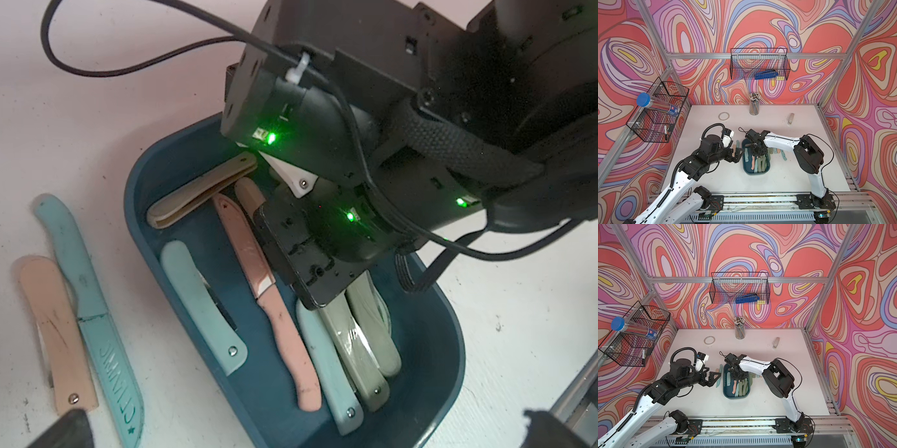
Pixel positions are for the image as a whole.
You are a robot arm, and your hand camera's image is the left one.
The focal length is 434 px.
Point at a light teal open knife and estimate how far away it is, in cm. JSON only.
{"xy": [89, 304], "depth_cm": 27.7}
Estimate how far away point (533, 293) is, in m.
0.423
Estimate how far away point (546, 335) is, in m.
0.409
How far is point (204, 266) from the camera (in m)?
0.320
